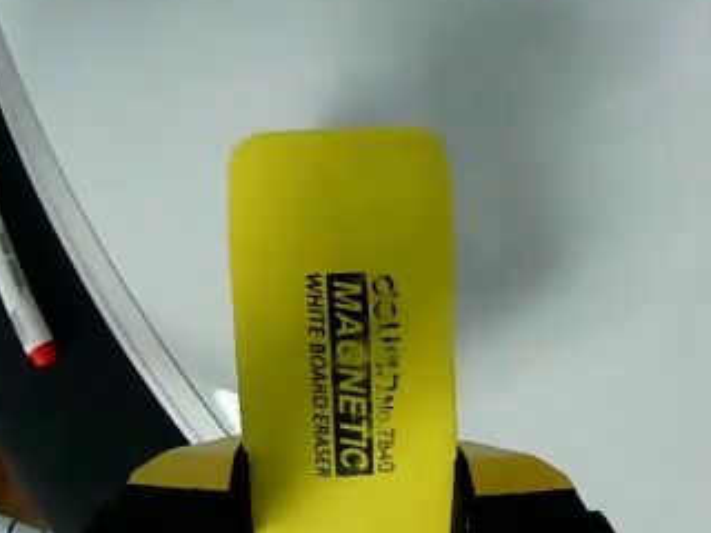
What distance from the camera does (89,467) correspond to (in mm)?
194

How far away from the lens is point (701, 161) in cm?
17.3

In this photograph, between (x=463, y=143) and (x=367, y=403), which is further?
(x=463, y=143)

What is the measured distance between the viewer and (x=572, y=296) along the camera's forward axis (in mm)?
179

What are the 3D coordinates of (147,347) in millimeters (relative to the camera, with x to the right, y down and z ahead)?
(-89, 35, 185)

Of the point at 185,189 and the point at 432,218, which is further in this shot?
the point at 185,189

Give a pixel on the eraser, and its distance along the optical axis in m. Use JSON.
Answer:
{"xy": [341, 325], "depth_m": 0.090}

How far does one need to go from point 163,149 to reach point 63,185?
0.055m

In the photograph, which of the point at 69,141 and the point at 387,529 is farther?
the point at 69,141

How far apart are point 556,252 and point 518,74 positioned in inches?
2.95

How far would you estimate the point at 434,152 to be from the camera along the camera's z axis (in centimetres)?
9.2

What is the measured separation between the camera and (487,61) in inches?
6.85

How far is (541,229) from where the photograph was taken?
17.7cm

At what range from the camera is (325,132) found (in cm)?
9.1

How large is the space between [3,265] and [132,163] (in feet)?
0.284

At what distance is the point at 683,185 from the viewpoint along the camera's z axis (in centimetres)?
17.4

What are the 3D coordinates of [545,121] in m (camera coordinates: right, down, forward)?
(0.078, -0.059, 0.175)

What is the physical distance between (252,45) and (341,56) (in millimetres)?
38
